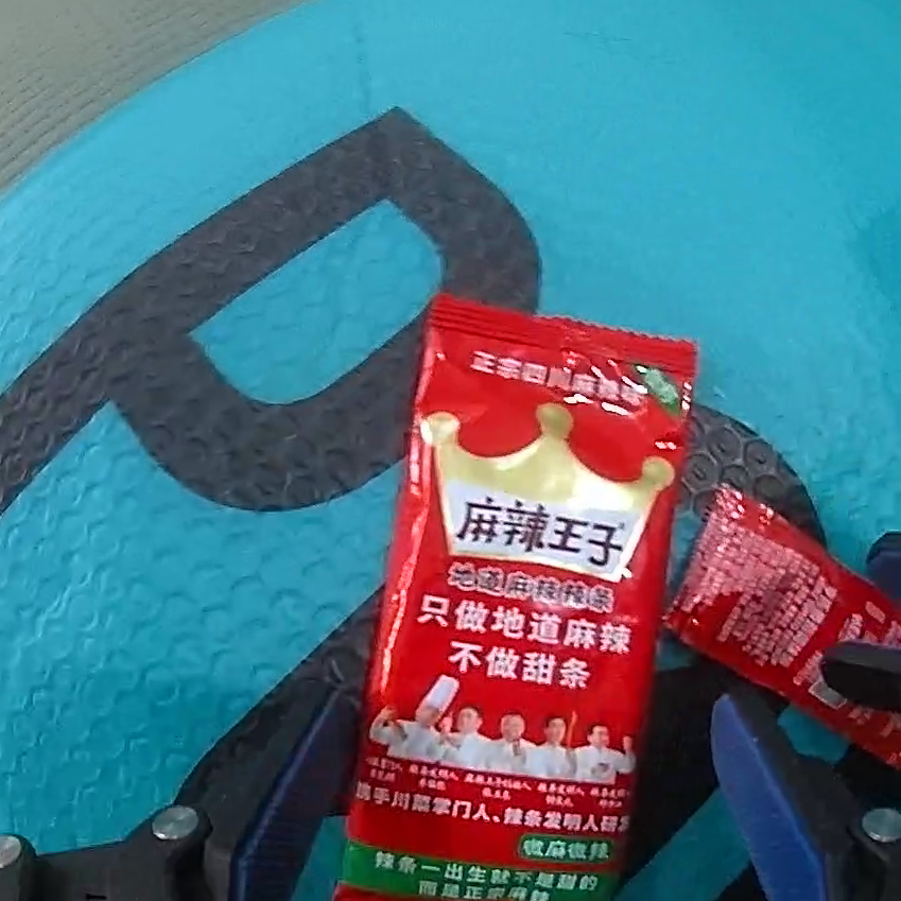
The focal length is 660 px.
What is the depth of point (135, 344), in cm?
12.1
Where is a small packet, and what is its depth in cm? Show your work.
Position in the image: (510, 673)
Edges: (381, 614), (654, 657)
Span in pixels = sqrt((654 - 381)^2 + (657 - 614)^2) = 276 px
True span: about 4.9 cm
Distance from the camera = focal length * true span / span in pixels = 660 * 4.9 / 276 = 11.7 cm
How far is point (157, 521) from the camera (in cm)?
11.6
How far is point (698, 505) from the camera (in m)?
0.136
